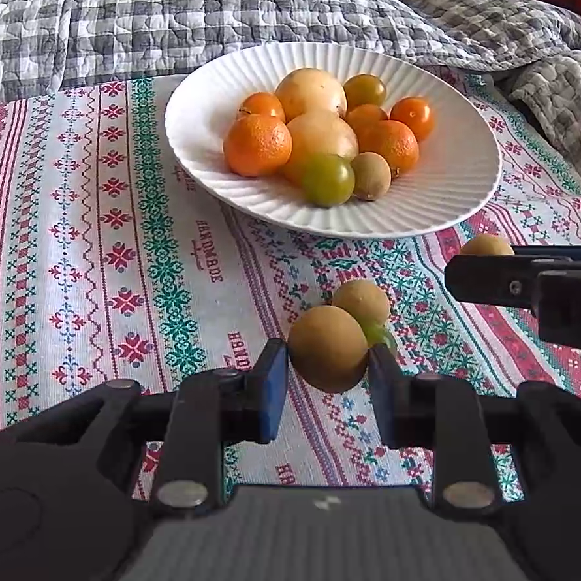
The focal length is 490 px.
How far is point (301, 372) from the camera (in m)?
0.150
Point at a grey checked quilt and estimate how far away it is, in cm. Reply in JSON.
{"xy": [27, 14], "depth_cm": 31.1}
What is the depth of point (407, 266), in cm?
27.4
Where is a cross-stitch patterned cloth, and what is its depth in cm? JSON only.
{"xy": [9, 258], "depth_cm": 22.7}
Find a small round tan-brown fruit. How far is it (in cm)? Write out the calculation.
Location: (325, 341)
Opposite edges: (297, 319), (360, 378)
Apparent size = √((360 − 297)² + (378 − 319)²) = 86 px
Real size ≈ 2.7 cm
Depth = focal length × real size ÷ apparent size = 490 × 2.7 ÷ 86 = 15.4 cm
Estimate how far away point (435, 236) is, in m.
0.283
